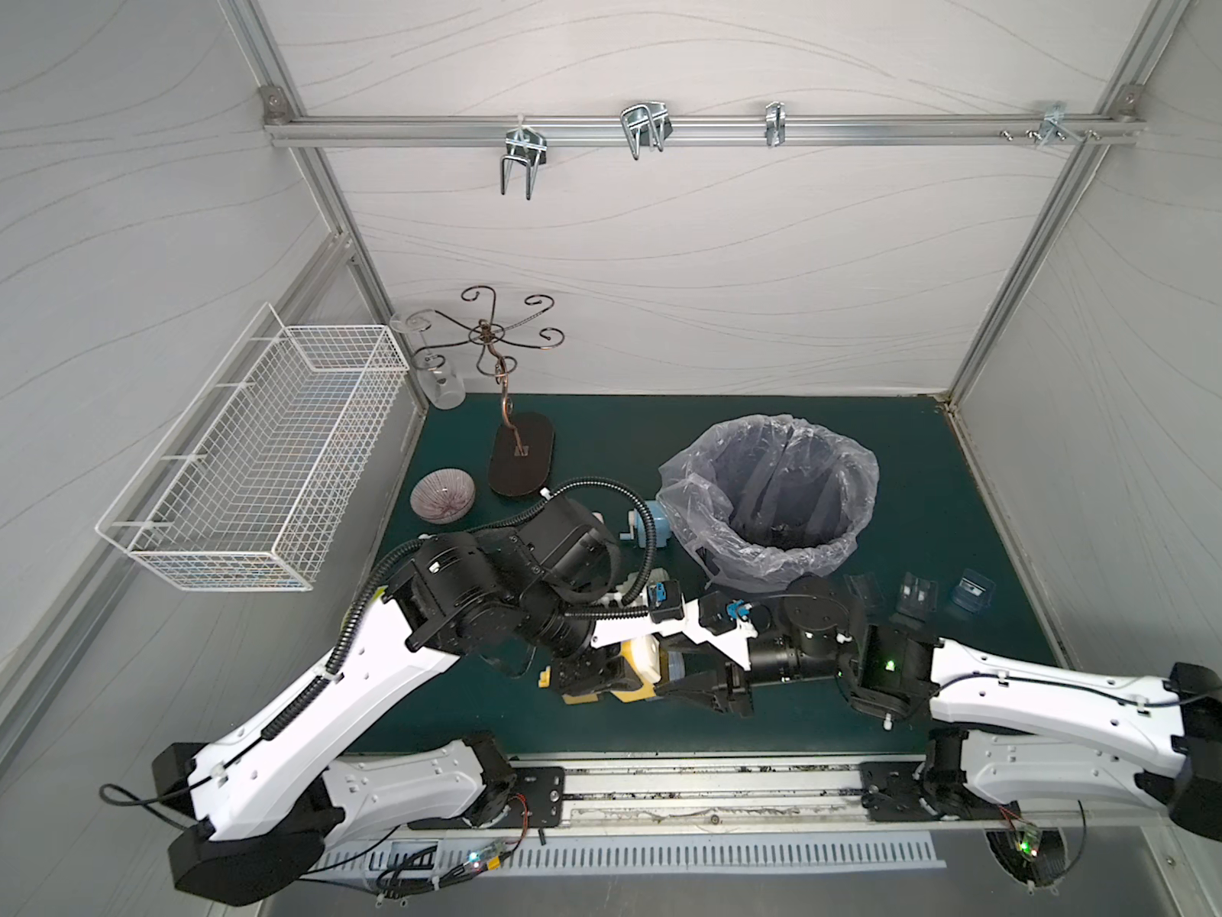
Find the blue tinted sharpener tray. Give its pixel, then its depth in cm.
(973, 586), 94.9 cm
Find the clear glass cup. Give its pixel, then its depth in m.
(436, 378), 0.987 m
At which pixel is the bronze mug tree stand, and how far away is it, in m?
(523, 445), 1.113 m
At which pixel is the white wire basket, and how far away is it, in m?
(253, 488), 0.697 m
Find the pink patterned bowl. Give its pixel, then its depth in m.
(441, 495), 1.047 m
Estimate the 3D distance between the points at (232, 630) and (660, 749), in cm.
58.6
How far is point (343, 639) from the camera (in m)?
0.394
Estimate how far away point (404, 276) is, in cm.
102.9
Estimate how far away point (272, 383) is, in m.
0.753
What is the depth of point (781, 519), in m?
0.904
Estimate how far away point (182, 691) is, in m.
0.637
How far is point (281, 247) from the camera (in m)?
0.835
